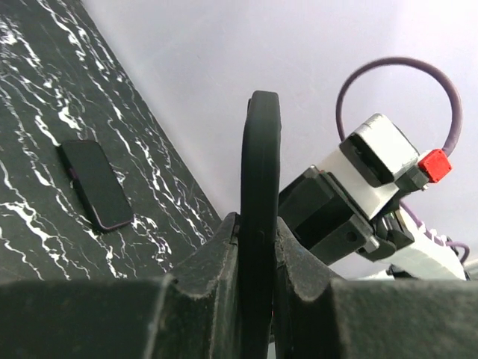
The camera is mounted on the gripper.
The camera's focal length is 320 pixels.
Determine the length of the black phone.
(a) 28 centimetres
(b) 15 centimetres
b
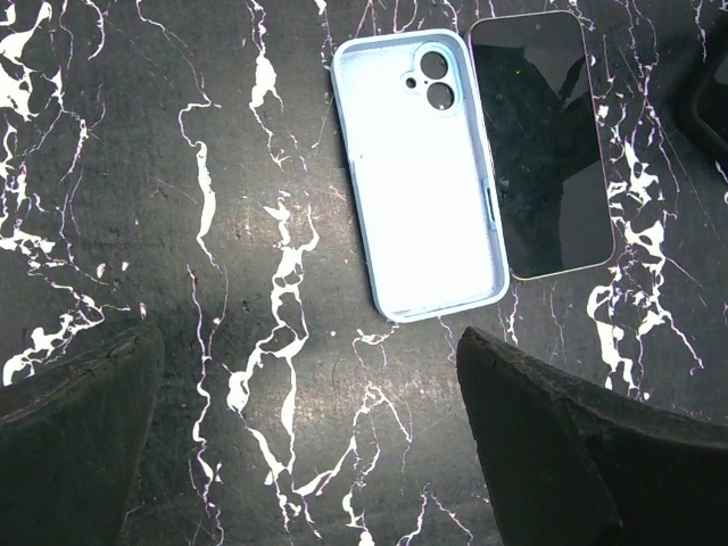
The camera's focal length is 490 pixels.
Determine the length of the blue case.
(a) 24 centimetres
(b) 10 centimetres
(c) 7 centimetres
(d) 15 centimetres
d
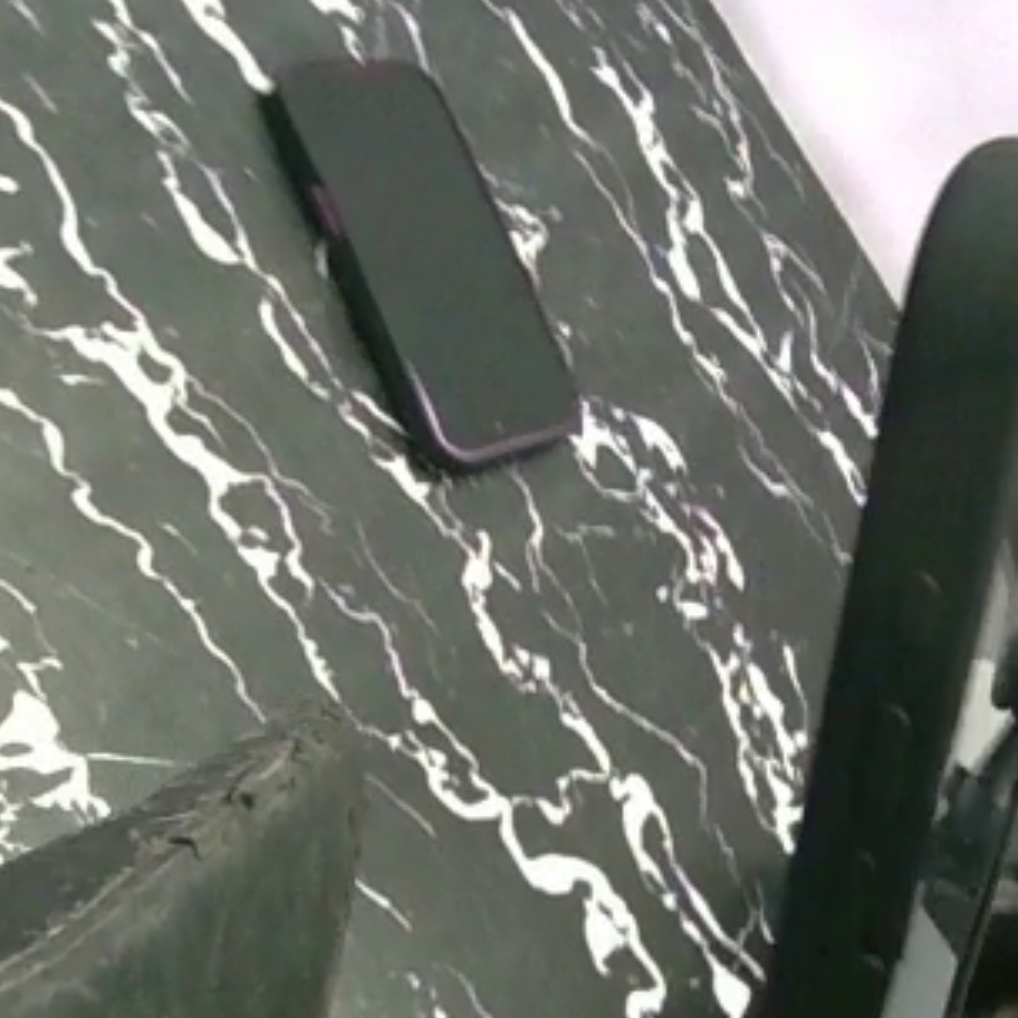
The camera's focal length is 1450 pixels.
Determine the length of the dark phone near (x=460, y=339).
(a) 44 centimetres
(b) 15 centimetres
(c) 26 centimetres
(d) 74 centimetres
b
